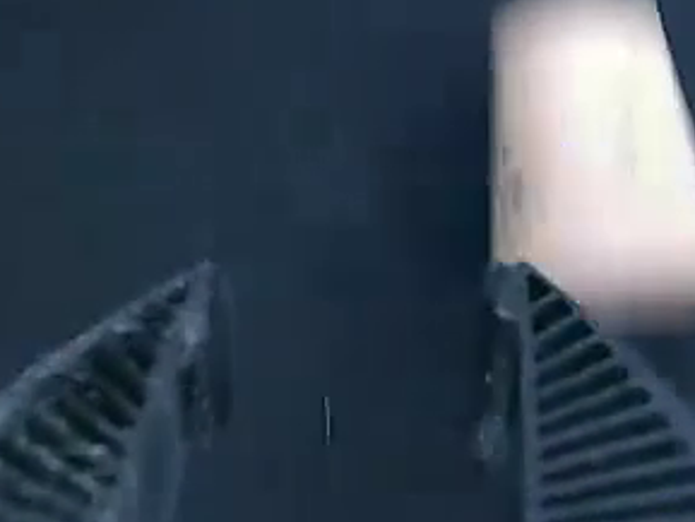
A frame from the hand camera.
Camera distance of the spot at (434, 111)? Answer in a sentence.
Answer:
The camera sees the spot at (434, 111) at a depth of 33.3 cm.
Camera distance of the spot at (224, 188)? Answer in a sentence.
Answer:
The camera sees the spot at (224, 188) at a depth of 30.7 cm.
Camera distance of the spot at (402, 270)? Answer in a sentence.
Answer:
The camera sees the spot at (402, 270) at a depth of 32.5 cm.
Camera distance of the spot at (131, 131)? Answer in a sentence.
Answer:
The camera sees the spot at (131, 131) at a depth of 29.7 cm.
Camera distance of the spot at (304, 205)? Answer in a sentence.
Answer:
The camera sees the spot at (304, 205) at a depth of 31.5 cm.
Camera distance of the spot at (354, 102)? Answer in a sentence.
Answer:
The camera sees the spot at (354, 102) at a depth of 32.3 cm.
